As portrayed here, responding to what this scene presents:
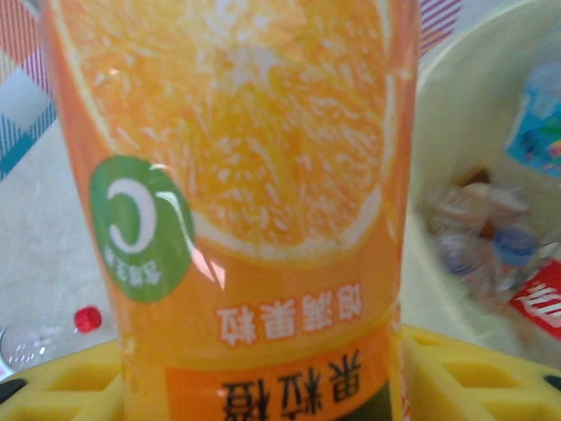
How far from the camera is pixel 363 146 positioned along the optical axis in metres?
0.060

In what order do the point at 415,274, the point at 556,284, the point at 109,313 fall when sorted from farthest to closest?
the point at 109,313 > the point at 556,284 > the point at 415,274

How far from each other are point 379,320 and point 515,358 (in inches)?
1.31

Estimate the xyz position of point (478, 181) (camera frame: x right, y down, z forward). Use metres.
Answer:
(0.191, -0.028, 0.324)

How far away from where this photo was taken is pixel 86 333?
46.0cm

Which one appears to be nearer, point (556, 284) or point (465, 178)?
point (556, 284)

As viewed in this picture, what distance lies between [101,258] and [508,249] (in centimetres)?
33.4

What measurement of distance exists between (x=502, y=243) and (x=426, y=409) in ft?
0.943

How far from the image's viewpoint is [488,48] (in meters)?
0.210

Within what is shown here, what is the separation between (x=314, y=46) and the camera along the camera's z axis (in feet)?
0.184

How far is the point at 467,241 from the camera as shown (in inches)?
9.33

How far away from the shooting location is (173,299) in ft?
0.175

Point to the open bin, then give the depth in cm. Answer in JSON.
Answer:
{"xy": [456, 105], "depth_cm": 23.4}

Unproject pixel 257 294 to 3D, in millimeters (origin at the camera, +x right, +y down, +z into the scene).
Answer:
(-3, 13, 53)

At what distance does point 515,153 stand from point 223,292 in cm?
25.5

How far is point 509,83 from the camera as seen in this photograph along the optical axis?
24.0 cm

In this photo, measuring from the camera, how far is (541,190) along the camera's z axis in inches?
12.42

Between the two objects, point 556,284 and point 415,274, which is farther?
point 556,284
